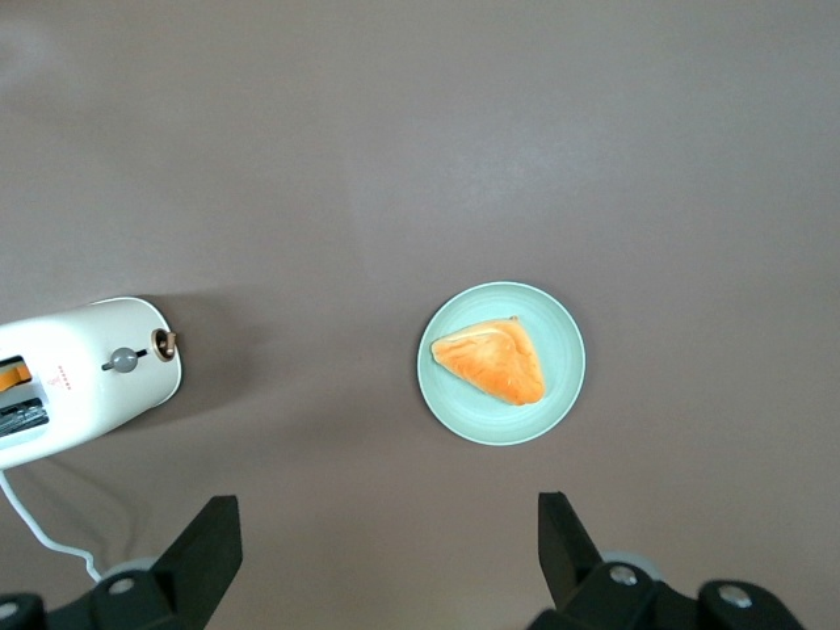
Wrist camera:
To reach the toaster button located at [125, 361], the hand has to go left.
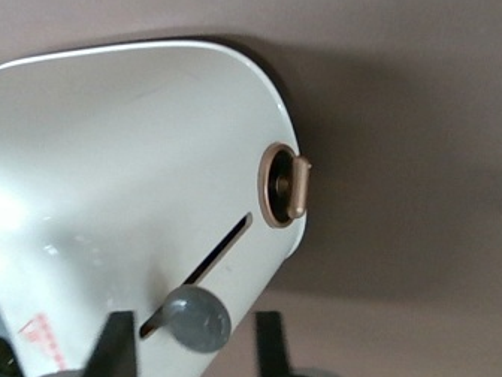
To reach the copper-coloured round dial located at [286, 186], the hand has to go right.
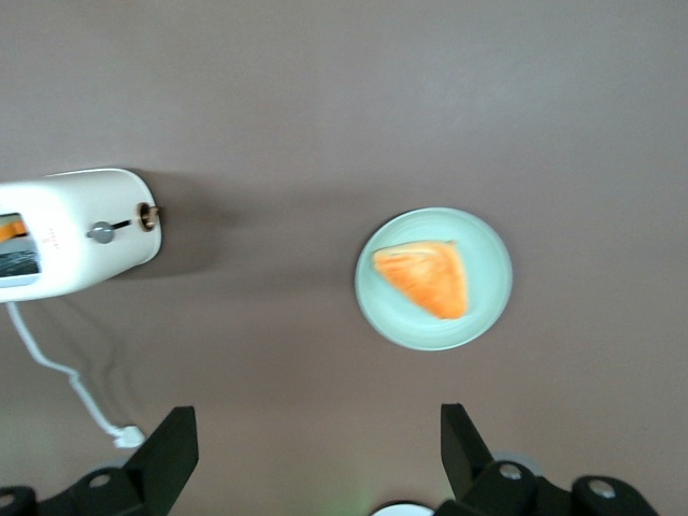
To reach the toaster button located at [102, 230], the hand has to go left.
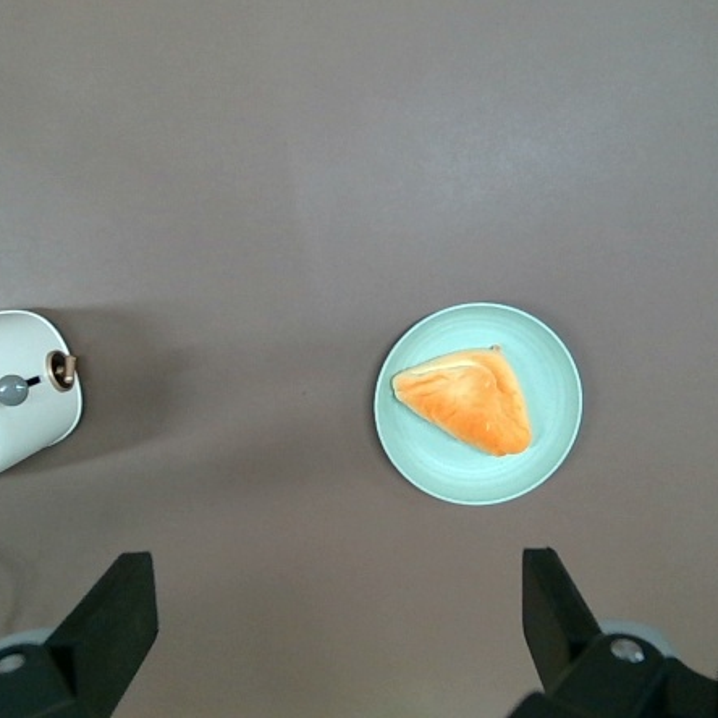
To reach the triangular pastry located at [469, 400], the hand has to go right.
